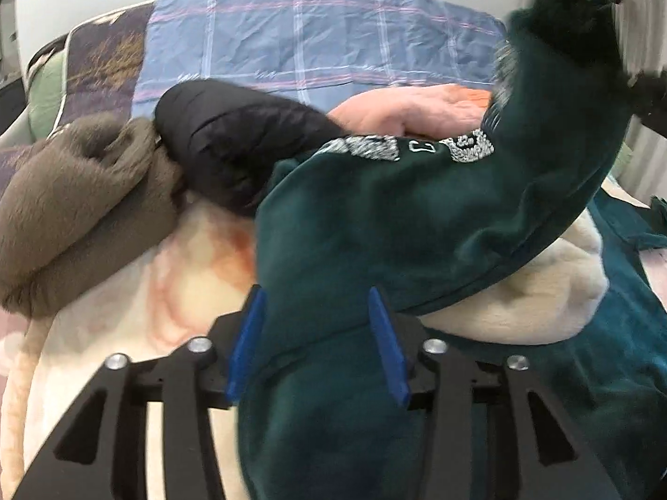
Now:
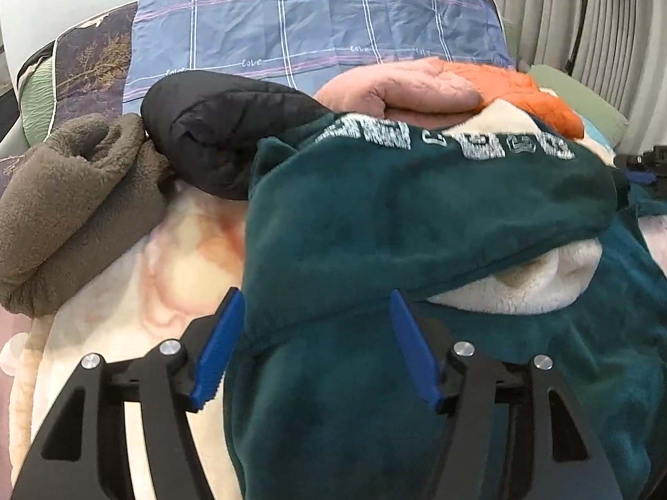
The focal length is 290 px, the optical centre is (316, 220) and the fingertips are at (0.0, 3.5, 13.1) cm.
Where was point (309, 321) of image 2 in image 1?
[316, 340]
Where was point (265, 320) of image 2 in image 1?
[276, 340]
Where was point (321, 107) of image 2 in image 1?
[338, 128]
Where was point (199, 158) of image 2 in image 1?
[218, 172]
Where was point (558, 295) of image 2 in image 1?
[561, 324]
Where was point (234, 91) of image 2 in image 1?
[258, 106]
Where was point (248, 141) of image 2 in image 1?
[266, 159]
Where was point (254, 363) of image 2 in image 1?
[265, 386]
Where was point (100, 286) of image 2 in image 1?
[104, 294]
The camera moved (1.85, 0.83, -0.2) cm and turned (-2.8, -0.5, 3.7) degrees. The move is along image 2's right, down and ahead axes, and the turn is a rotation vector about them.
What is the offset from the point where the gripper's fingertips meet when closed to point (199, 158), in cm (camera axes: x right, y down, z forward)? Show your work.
In image 1: (218, 172)
Lens distortion: too large to triangulate
Depth ≈ 24.9 cm
Right of the camera ≈ -10.8 cm
Down from the camera ≈ -5.8 cm
Offset = (right, down, depth) − fingertips = (-10.8, -5.8, 24.9) − (0.0, 3.5, 13.1) = (-10.8, -9.3, 11.8) cm
Would closing now pinch that exact spot? no
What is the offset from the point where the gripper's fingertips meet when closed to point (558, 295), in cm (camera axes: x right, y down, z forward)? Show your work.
In image 1: (561, 324)
Lens distortion: too large to triangulate
Depth ≈ 16.9 cm
Right of the camera ≈ 20.0 cm
Down from the camera ≈ 6.2 cm
Offset = (right, down, depth) − fingertips = (20.0, 6.2, 16.9) − (0.0, 3.5, 13.1) = (20.0, 2.7, 3.8) cm
Would closing now pinch that exact spot? no
